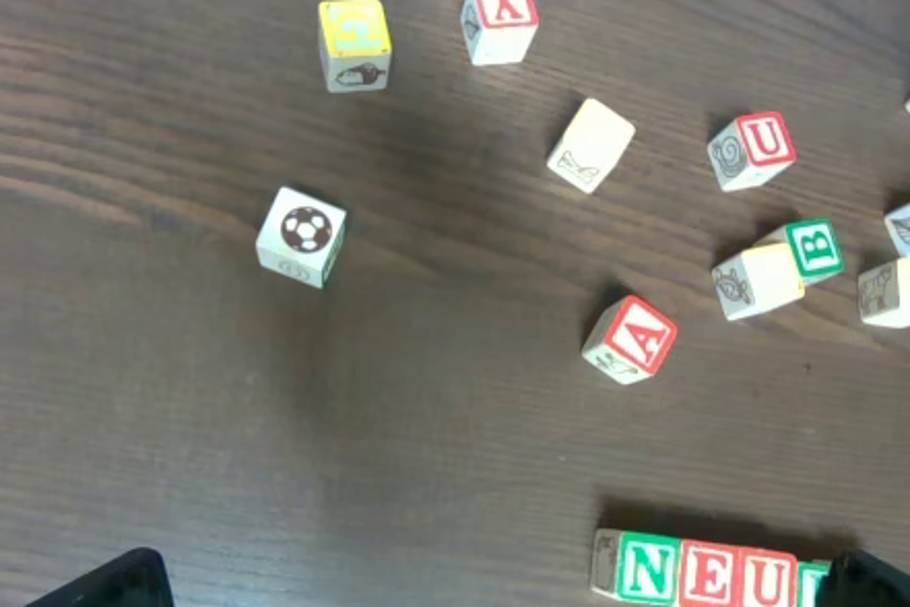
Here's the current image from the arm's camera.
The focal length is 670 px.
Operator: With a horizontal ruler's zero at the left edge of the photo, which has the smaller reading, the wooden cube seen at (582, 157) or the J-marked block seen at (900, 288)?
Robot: the wooden cube
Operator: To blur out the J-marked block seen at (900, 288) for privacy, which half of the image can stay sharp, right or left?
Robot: left
